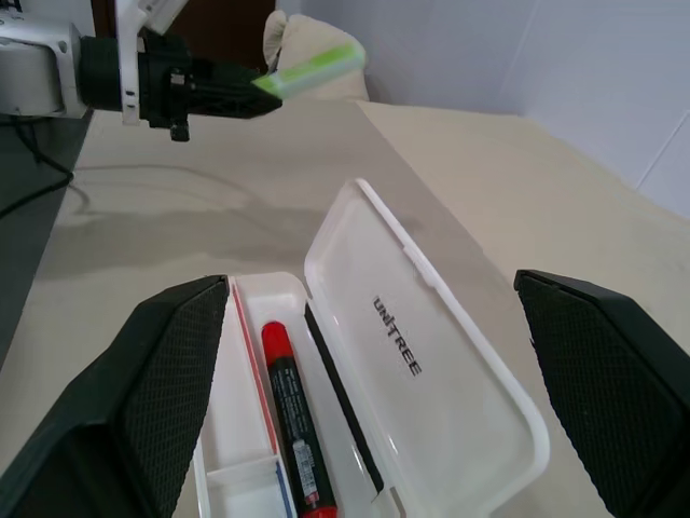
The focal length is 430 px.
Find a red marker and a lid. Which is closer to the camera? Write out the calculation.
Red marker: pixel (313, 491), depth ~ 19.9 cm
Lid: pixel (482, 455), depth ~ 17.5 cm
Depths: 17.5 < 19.9
Closer: lid
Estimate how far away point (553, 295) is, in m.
0.086
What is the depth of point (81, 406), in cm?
5.7
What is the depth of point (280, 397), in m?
0.239
